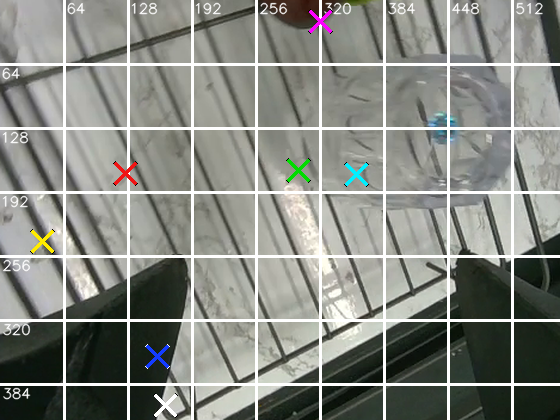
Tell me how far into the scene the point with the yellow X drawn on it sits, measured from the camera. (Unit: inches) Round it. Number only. 10
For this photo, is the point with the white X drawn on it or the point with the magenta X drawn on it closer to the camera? point with the magenta X drawn on it
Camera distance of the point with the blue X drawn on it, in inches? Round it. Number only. 5
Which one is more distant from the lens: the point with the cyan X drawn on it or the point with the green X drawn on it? point with the green X drawn on it
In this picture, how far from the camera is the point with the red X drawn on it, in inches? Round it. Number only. 11
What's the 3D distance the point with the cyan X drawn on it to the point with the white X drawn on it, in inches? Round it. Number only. 7
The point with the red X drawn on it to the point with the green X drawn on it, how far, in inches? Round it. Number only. 4
